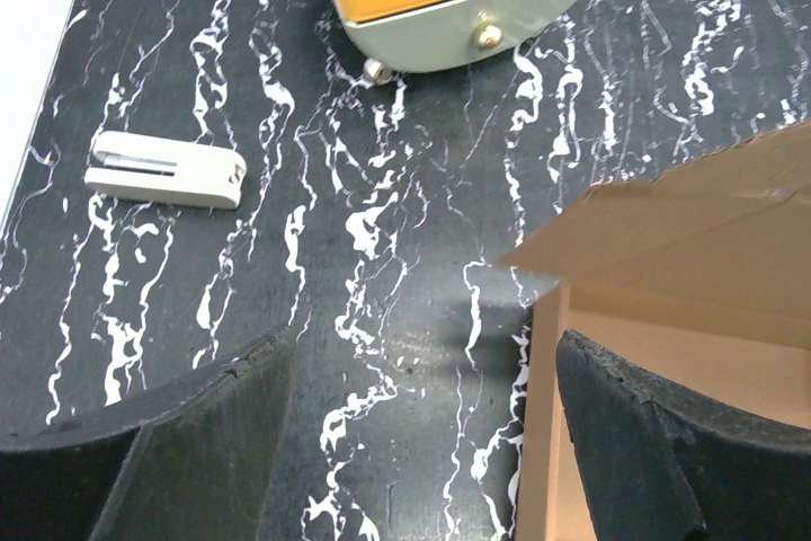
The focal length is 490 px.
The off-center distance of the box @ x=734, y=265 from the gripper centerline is 5.9 inches to the right.
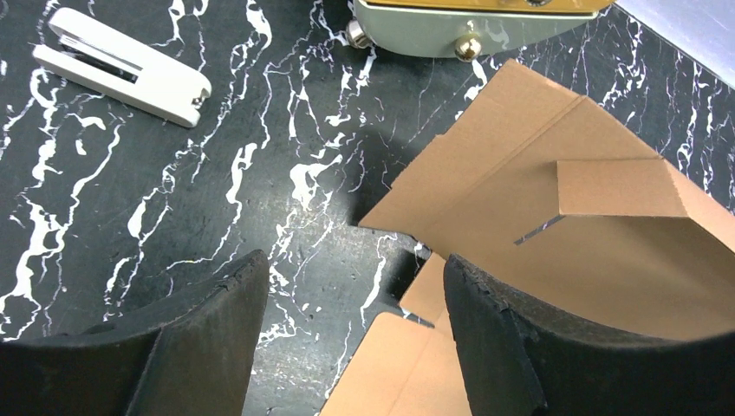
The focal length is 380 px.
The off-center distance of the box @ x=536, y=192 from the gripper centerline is 5.0 inches to the right.
